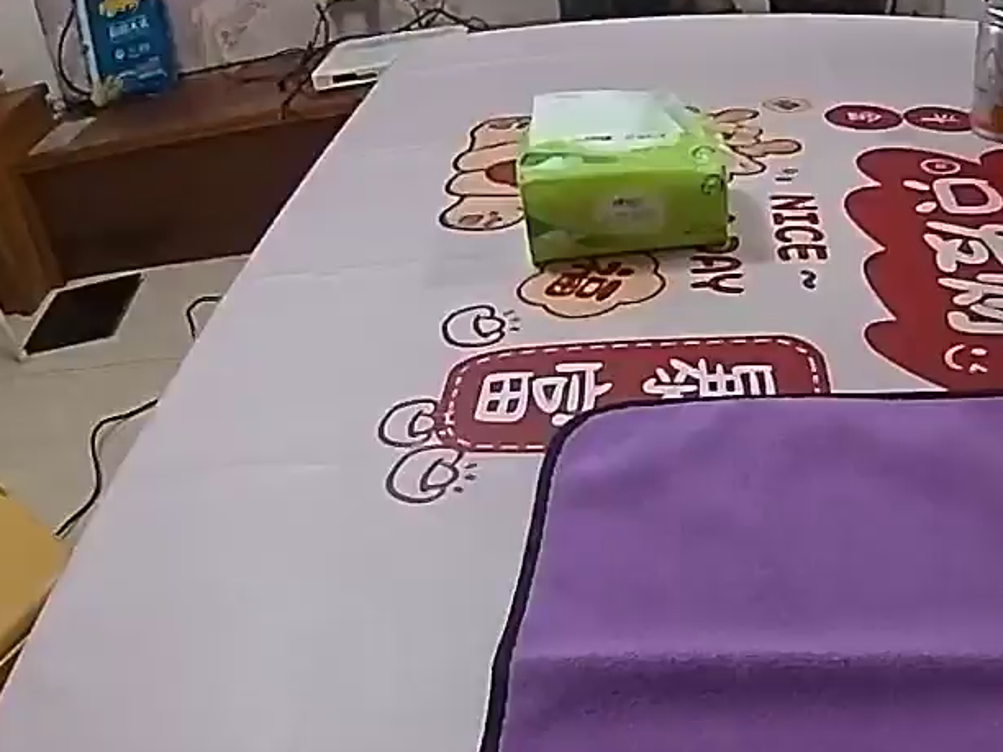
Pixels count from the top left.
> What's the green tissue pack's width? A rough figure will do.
approximately 5 inches
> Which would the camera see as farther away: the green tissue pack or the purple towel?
the green tissue pack
